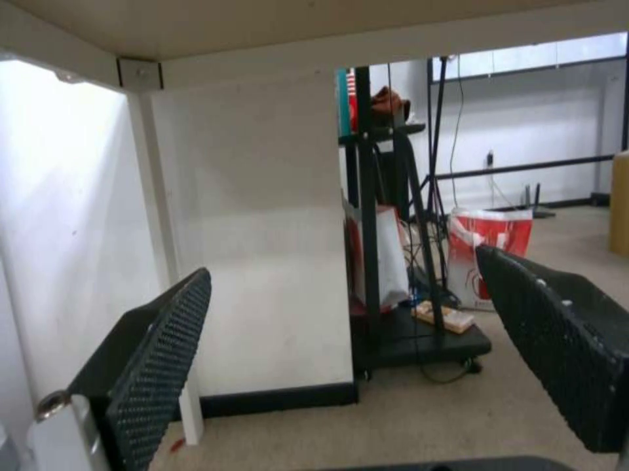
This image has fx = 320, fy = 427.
### From the camera's point of view, is pixel (364, 194) or pixel (288, 48) farther away?
a) pixel (288, 48) b) pixel (364, 194)
b

### Find the depth of pixel (420, 106).
a) 147.0 cm b) 78.3 cm c) 276.0 cm
c

### Measure pixel (135, 166) to pixel (55, 316), straight line.
a) 42.0 cm b) 12.5 cm c) 76.8 cm d) 22.9 cm
a

### Depth of pixel (59, 176) from the viewer?
a) 123.1 cm b) 83.1 cm
b

### Give me the range from the camera to pixel (515, 244).
a) 124.4 cm b) 260.0 cm c) 179.8 cm
a

